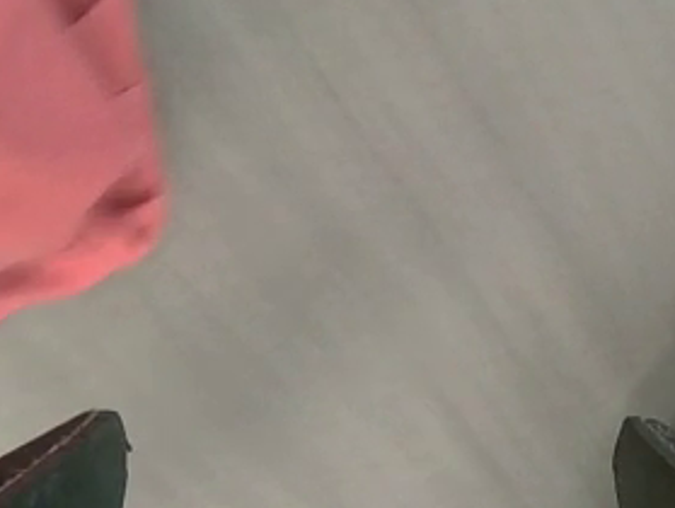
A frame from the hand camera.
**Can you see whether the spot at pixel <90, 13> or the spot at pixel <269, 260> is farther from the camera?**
The spot at pixel <269, 260>.

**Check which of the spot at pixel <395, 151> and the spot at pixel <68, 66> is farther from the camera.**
The spot at pixel <395, 151>.

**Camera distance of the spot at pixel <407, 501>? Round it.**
32 cm.

